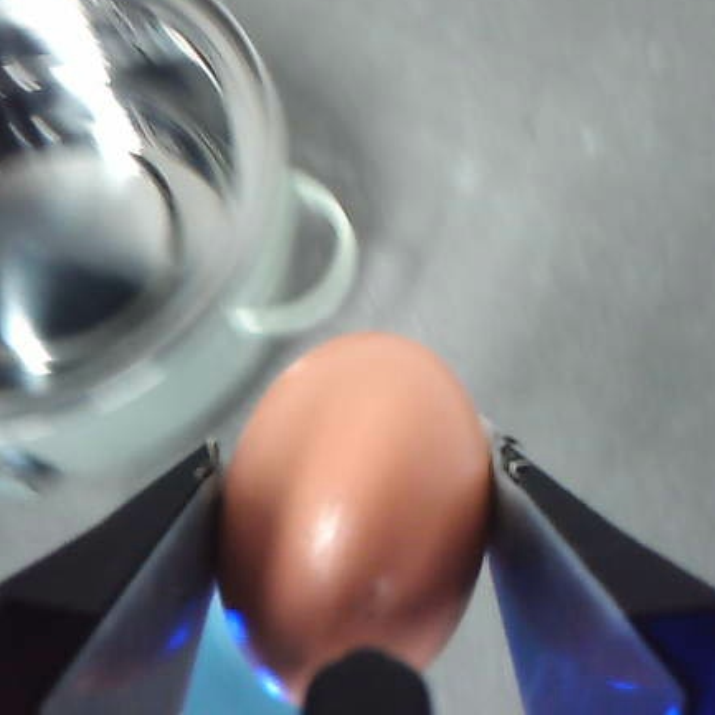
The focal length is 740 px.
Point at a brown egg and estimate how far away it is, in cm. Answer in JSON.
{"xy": [354, 524], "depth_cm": 9.8}
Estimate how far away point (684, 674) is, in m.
0.068
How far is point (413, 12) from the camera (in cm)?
49.9
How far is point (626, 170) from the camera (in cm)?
47.4
